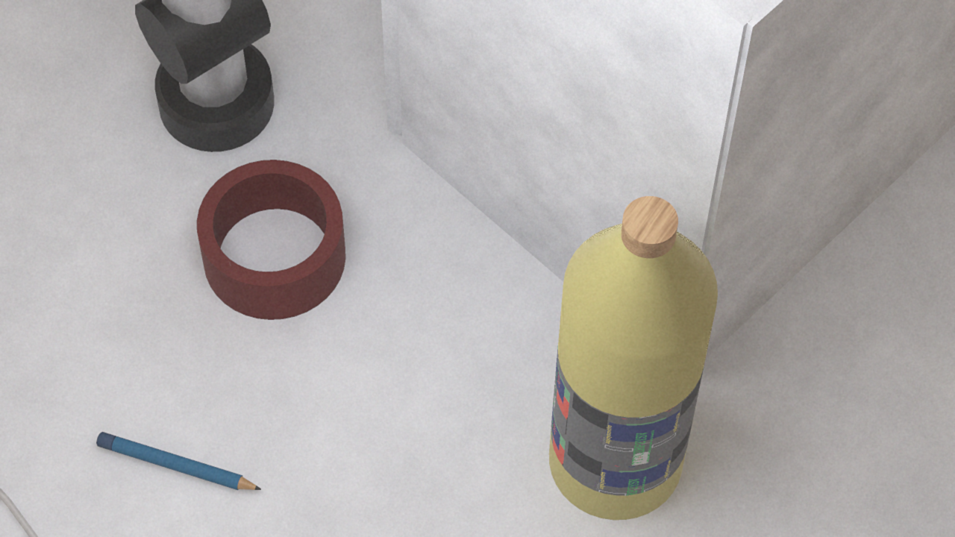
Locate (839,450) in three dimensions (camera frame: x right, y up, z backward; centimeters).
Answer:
(23.8, -11.9, -153.5)

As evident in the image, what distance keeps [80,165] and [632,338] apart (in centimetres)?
50.8

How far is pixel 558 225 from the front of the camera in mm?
1539

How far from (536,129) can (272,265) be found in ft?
0.776

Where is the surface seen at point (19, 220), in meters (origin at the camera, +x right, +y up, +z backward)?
(-0.317, 0.033, -1.614)

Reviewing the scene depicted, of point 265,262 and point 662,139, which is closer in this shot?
point 662,139

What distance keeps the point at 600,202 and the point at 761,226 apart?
0.332ft

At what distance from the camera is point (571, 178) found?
1.476m

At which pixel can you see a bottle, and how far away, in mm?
(630, 362), 1313 mm

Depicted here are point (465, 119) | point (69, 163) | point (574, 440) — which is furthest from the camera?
point (69, 163)

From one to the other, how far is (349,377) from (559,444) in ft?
0.556

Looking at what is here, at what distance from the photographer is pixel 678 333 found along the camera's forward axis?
130.3 centimetres

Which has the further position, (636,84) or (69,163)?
(69,163)

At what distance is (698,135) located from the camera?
1.313m

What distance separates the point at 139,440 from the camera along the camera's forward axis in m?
1.534

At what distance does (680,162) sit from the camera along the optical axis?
1351 millimetres

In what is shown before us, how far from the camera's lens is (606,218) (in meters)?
1.476

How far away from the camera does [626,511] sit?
1497 mm
